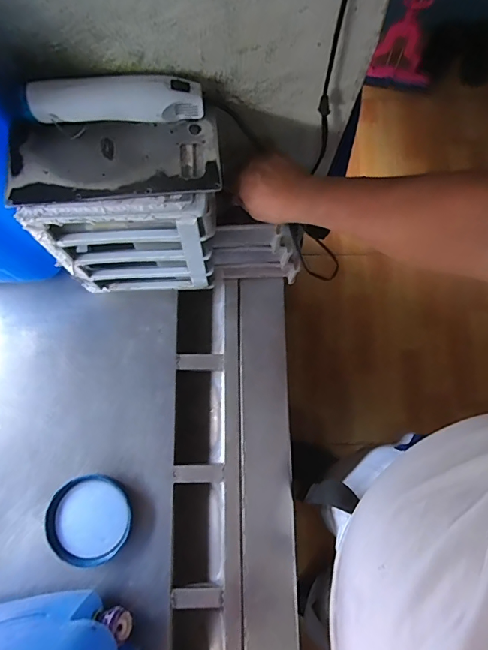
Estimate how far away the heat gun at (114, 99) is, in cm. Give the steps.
Opposite edges: (26, 100), (203, 98)
Actual span ≈ 20.0 cm
Span in pixels = √((203 - 26)² + (100 - 98)²) = 177 px
Focal length ≈ 420 px
Depth = focal length × actual span / span in pixels = 420 × 20.0 / 177 = 47.5 cm
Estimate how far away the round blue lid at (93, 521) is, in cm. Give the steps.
Opposite edges: (88, 475), (88, 567)
Actual span ≈ 14.1 cm
Span in pixels = 567 - 475 = 92 px
Depth = focal length × actual span / span in pixels = 420 × 14.1 / 92 = 64.4 cm
